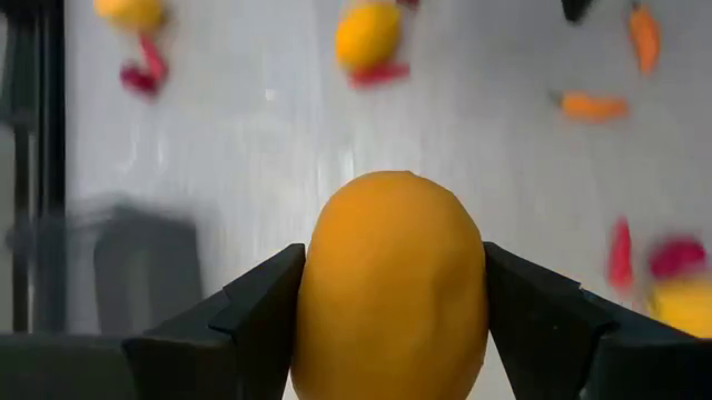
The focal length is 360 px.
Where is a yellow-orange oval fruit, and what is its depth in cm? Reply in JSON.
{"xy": [392, 309], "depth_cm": 7.7}
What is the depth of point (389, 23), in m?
0.321
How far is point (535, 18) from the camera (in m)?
0.327
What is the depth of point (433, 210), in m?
0.089
